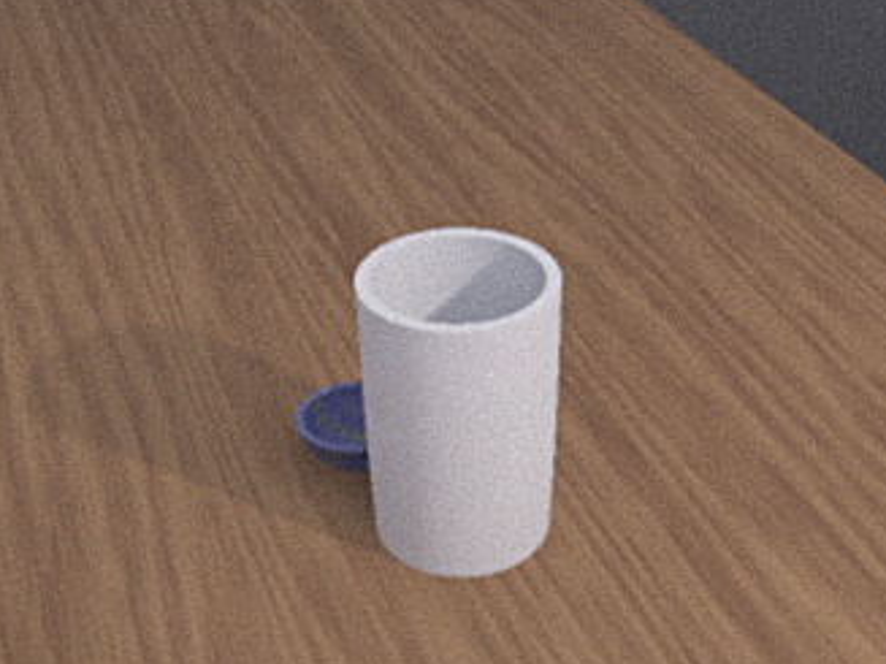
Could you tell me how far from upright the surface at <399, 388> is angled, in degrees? 0 deg
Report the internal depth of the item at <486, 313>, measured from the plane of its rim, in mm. 106 mm
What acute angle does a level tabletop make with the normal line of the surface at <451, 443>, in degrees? 1 deg
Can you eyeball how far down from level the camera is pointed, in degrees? 32 deg
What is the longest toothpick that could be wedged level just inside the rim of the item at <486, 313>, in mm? 62 mm
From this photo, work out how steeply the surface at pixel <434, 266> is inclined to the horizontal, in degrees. 90 deg
